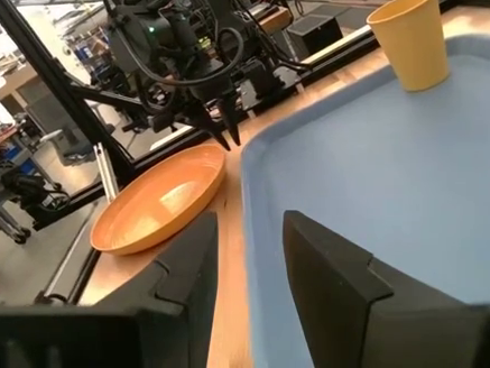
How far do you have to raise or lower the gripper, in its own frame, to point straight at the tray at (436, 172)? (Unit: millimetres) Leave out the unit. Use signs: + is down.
68
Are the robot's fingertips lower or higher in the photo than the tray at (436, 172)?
lower
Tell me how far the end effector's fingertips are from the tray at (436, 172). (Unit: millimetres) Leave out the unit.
295
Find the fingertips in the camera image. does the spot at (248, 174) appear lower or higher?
higher
